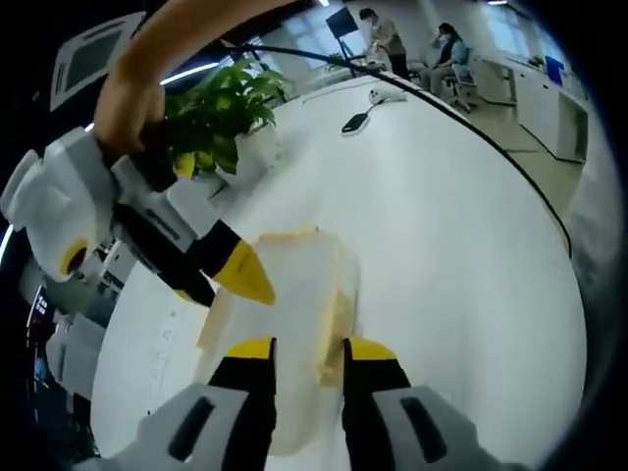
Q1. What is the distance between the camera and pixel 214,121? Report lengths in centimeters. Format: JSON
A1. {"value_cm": 34.2}

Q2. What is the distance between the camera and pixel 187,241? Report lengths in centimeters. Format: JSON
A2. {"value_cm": 9.9}

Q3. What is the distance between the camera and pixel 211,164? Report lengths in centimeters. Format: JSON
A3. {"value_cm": 37.1}

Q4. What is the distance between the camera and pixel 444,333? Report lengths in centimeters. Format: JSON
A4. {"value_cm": 13.8}

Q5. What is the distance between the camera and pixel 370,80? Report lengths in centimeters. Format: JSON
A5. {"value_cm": 90.2}

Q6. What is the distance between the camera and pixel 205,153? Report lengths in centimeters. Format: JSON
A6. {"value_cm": 35.5}

